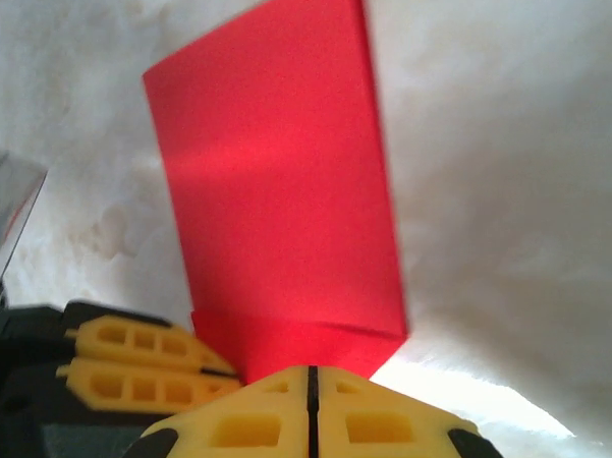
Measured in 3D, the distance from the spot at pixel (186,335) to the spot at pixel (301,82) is 10.9 centimeters.
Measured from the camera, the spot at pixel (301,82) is 12.2 centimeters away.
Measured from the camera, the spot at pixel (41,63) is 23.7 centimeters away.
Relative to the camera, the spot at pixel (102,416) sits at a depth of 11.4 centimeters.
